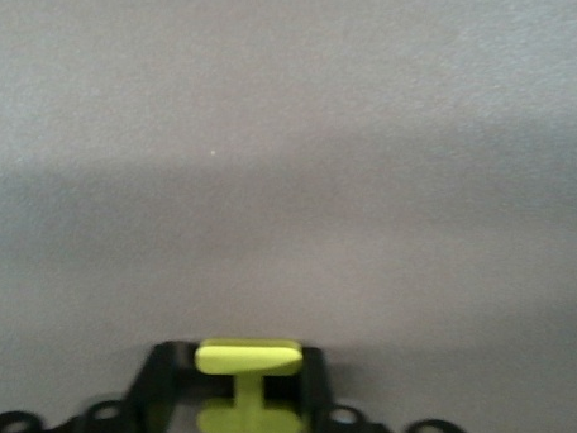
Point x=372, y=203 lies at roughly 14.9 centimeters from the camera.
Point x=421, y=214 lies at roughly 14.9 centimeters from the camera.
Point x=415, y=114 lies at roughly 14.4 centimeters from the camera.
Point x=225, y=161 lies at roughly 14.7 centimeters from the camera.
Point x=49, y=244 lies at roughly 15.2 centimeters from the camera.
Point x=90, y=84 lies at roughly 14.4 centimeters from the camera.
